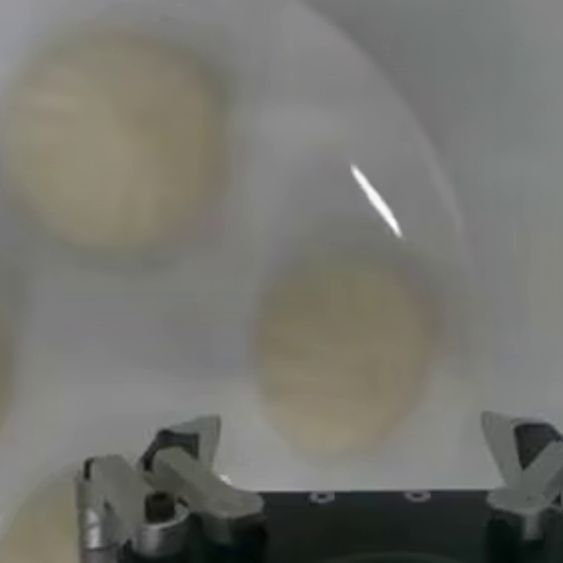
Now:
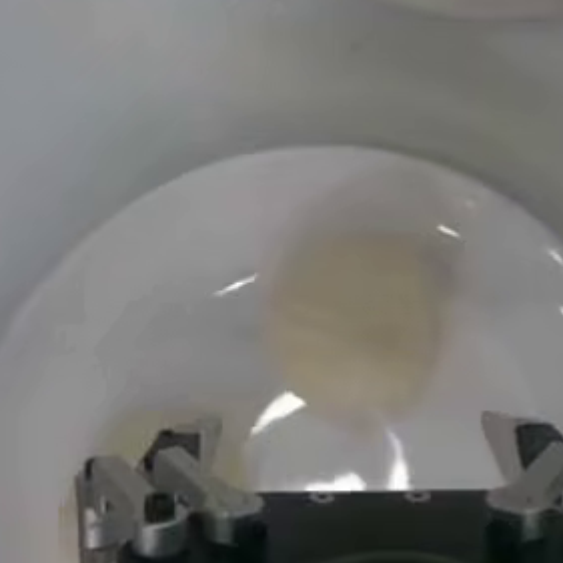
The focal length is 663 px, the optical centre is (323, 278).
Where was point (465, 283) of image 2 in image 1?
[243, 99]
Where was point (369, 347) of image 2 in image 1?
[138, 178]
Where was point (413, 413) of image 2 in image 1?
[202, 252]
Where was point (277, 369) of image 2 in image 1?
[25, 210]
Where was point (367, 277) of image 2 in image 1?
[125, 94]
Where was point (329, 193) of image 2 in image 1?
out of view
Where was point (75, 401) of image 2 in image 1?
out of view
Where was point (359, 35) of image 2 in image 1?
out of view
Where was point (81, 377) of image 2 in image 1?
out of view
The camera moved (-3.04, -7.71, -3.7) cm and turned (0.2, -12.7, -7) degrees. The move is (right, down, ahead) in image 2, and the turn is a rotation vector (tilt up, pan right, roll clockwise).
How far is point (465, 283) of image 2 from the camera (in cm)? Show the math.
Match in image 1: (243, 99)
Lens distortion: small
Without the rotation = (243, 99) rotated by (-0.2, 12.7, 7) degrees = (413, 102)
Disparity in y = 102 - 283 = -181 px
Pixels from centre = 102 - 278 = -176 px
Depth = (focal length * move down - pixels from centre * move ahead) / disparity = (663 * (-7.71) - (-176) * (-3.7)) / (-181) = (-5111.73 - 651.2) / (-181) = -5762.93 / (-181) = 31.8 cm
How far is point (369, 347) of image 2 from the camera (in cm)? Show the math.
Match in image 1: (138, 178)
Lens distortion: small
Without the rotation = (138, 178) rotated by (-0.2, 12.7, 7) degrees = (302, 171)
Disparity in y = 171 - 347 = -176 px
Pixels from centre = 171 - 278 = -107 px
Depth = (focal length * move down - pixels from centre * move ahead) / disparity = (663 * (-7.71) - (-107) * (-3.7)) / (-176) = (-5111.73 - 395.9) / (-176) = -5507.63 / (-176) = 31.3 cm
